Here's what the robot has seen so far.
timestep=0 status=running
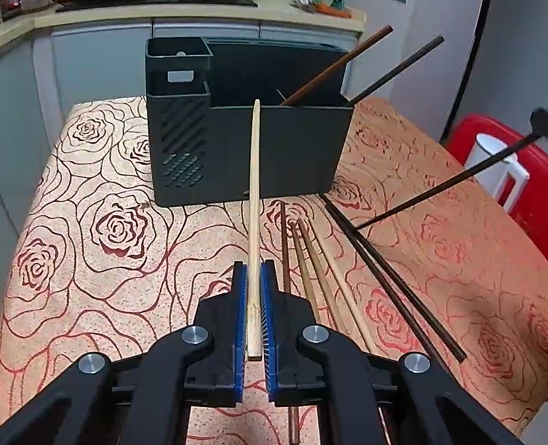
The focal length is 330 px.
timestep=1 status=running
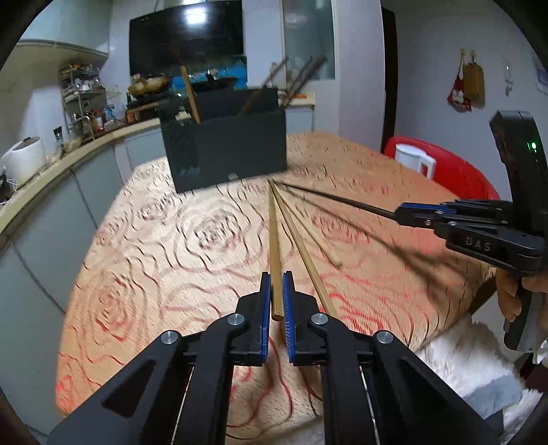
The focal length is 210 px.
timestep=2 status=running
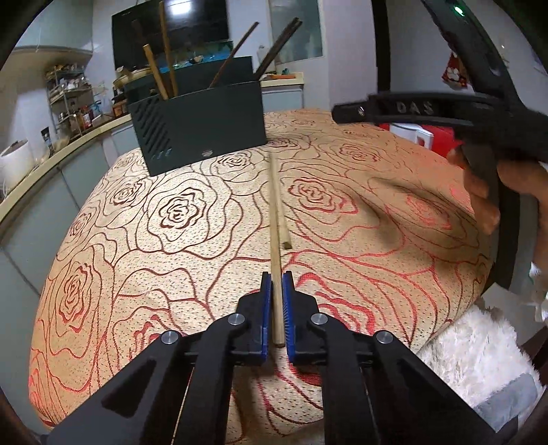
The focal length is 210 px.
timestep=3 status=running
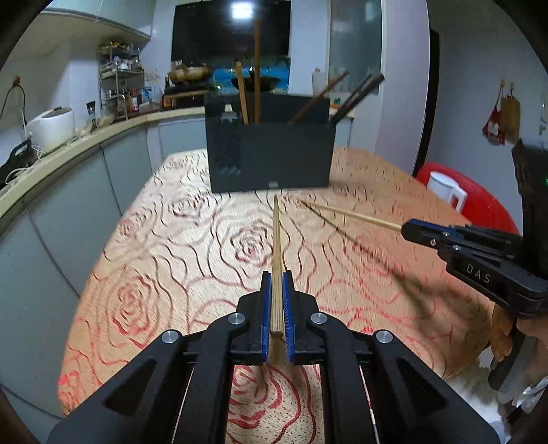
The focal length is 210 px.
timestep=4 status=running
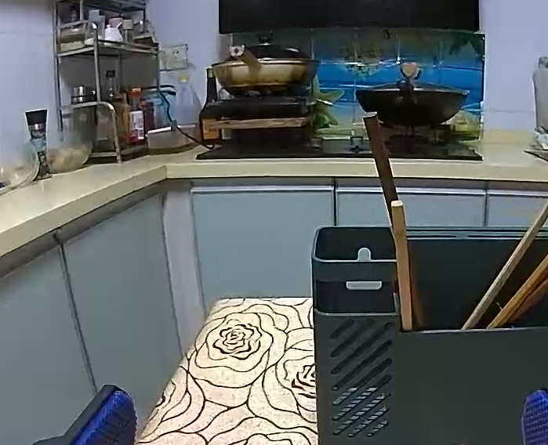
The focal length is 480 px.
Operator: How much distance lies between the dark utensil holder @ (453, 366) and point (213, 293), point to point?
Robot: 103cm.
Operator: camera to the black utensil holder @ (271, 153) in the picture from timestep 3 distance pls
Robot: 32cm.
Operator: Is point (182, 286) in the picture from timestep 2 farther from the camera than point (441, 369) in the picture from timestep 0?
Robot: Yes.
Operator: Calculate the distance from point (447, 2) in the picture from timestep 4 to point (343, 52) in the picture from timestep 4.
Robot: 40cm.
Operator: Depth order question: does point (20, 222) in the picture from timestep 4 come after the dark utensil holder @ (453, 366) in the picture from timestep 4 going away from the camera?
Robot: Yes.
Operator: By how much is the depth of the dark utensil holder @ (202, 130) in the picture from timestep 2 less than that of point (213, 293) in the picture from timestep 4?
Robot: 100cm.
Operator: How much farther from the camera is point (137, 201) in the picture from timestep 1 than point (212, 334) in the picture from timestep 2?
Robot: 26cm.
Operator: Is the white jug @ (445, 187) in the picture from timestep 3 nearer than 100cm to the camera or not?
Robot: Yes.
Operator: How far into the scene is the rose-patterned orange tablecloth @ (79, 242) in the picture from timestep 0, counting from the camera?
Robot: 28cm.
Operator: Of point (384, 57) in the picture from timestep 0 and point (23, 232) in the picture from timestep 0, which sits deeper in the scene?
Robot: Point (384, 57) in the picture from timestep 0.
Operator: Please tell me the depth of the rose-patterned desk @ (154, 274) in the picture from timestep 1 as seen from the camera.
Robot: 19cm.
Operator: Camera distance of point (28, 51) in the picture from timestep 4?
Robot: 118cm.
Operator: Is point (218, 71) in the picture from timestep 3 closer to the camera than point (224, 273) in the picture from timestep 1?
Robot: No.
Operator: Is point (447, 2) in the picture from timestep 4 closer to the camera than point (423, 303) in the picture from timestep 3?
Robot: No.
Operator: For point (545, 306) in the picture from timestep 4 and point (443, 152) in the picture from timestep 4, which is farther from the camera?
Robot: Point (443, 152) in the picture from timestep 4.
